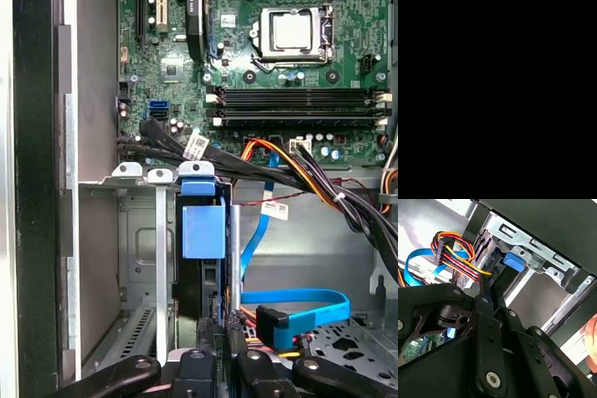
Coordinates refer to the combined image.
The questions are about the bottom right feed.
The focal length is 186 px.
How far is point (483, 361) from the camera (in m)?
0.072
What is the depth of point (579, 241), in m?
0.127
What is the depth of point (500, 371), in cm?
7.2
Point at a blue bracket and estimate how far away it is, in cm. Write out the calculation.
Position in the image: (514, 261)
Edge pixels: (504, 256), (524, 267)
Size in pixels = √((524 − 504)² + (267 − 256)²) = 23 px
Actual size ≈ 1.8 cm
Distance from the camera = focal length × actual size / size in pixels = 186 × 1.8 / 23 = 14.6 cm
